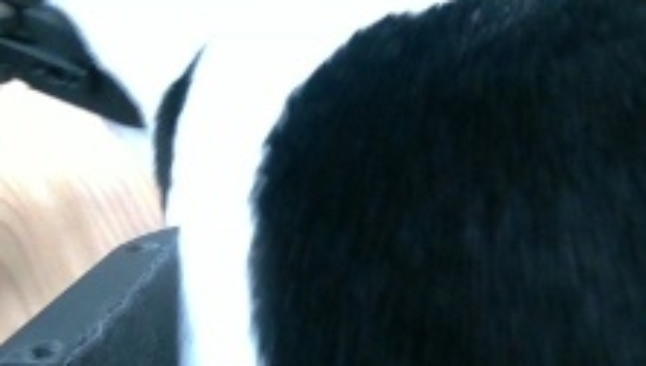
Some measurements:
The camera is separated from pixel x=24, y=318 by 29 cm.
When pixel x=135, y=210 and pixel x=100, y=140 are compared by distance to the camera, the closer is pixel x=135, y=210.
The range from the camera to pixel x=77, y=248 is 32 cm.
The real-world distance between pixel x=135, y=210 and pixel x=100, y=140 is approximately 7 cm.
